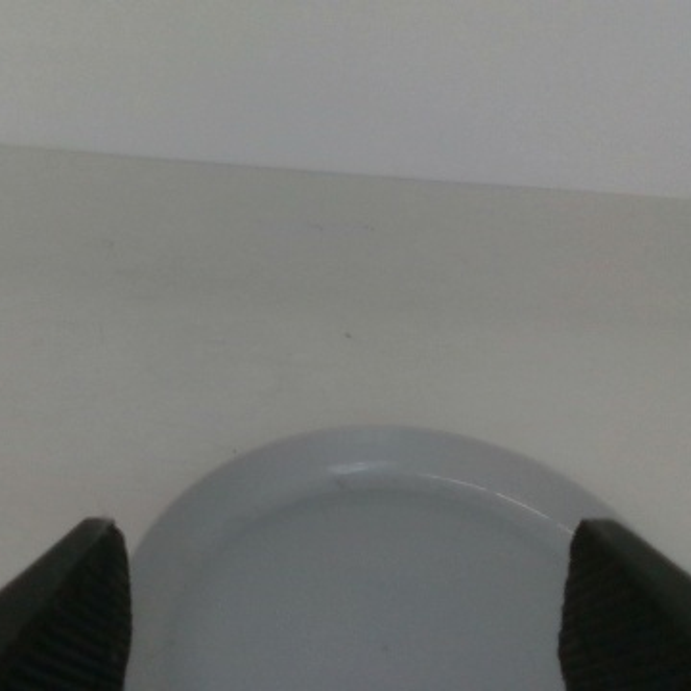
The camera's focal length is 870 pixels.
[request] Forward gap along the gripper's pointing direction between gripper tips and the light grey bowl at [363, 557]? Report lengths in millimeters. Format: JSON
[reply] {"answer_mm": 165}
